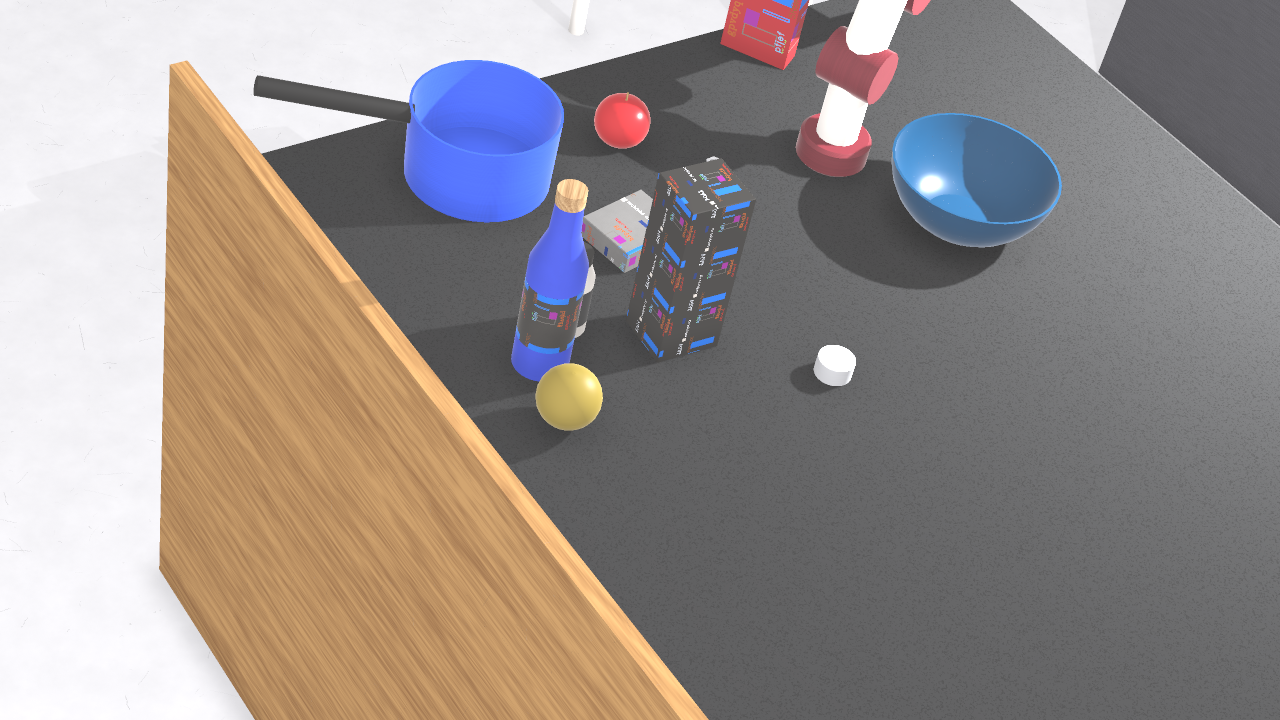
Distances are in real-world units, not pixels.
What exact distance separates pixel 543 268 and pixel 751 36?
67.3cm

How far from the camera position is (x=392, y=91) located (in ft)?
11.717

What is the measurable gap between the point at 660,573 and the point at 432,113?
2.190 feet

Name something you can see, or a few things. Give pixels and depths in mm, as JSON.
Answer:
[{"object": "pot", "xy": [466, 121], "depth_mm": 2443}, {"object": "ball", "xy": [569, 396], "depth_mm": 2086}]

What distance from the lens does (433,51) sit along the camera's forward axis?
367.0 cm

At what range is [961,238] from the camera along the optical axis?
2.395 metres

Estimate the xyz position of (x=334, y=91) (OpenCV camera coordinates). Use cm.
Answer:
(-32.6, -28.7, 228.2)

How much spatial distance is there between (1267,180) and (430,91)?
6.148ft

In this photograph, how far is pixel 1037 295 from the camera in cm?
241.0

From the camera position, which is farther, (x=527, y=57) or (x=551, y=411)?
(x=527, y=57)

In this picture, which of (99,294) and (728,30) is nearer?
(728,30)

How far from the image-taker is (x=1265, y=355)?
2.401m

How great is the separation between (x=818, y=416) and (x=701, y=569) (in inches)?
10.21

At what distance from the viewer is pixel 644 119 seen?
244.3 centimetres

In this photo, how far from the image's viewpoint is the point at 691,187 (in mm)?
2115

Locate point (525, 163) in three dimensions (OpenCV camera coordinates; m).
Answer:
(-0.123, -0.211, 2.297)

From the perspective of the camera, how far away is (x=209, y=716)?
2.619m
